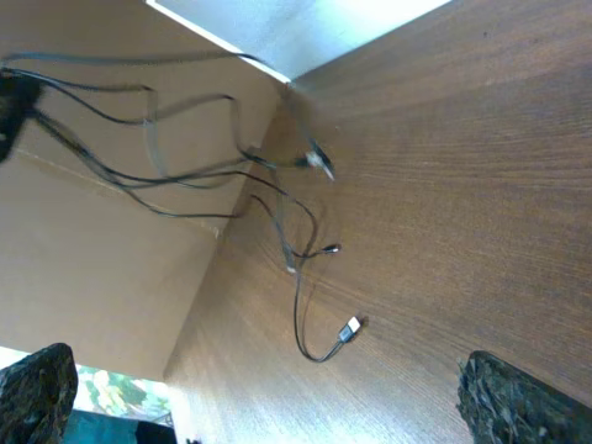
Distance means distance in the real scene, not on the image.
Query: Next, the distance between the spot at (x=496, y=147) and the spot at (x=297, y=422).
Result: approx. 358 mm
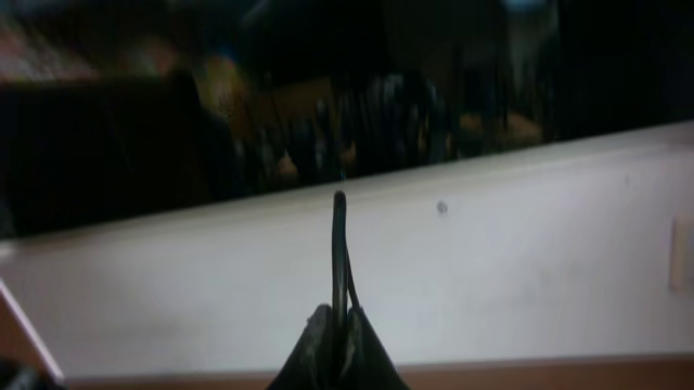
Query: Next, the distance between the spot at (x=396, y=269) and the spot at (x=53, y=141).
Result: approx. 944 mm
